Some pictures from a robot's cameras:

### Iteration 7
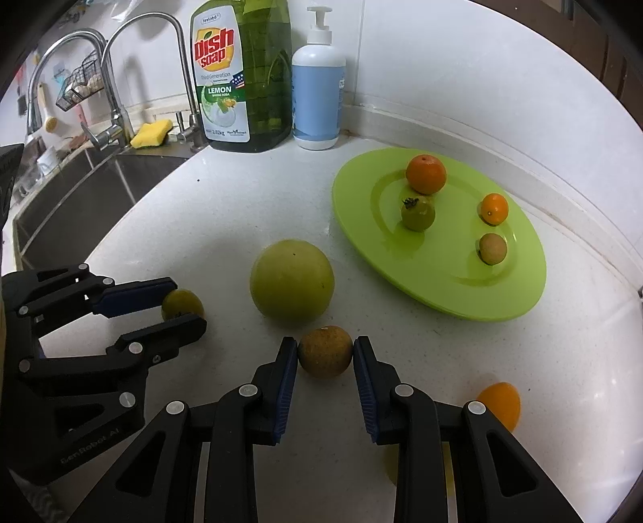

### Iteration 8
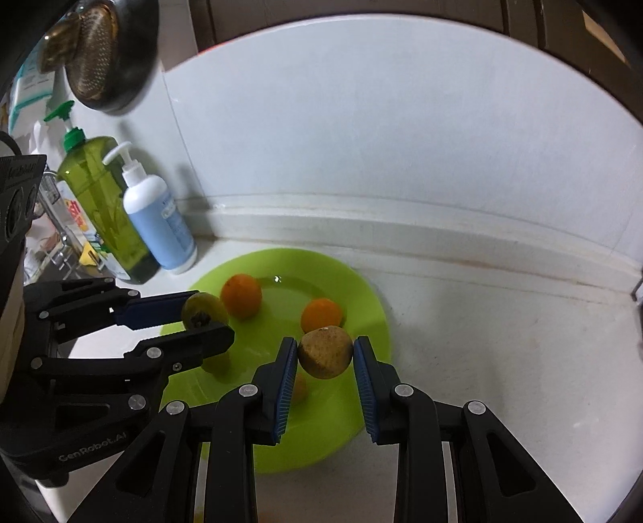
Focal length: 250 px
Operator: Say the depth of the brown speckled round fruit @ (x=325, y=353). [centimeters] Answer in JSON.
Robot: {"result_cm": 11.2}
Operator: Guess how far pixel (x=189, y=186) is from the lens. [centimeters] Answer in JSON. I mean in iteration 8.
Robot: {"result_cm": 29.2}
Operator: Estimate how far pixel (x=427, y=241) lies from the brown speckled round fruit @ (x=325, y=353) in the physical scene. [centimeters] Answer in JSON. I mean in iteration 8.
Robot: {"result_cm": 19.1}
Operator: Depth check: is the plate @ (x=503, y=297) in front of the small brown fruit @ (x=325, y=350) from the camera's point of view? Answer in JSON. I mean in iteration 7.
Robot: {"result": false}
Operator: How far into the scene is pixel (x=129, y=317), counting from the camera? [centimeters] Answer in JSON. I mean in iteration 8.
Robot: {"result_cm": 10.6}
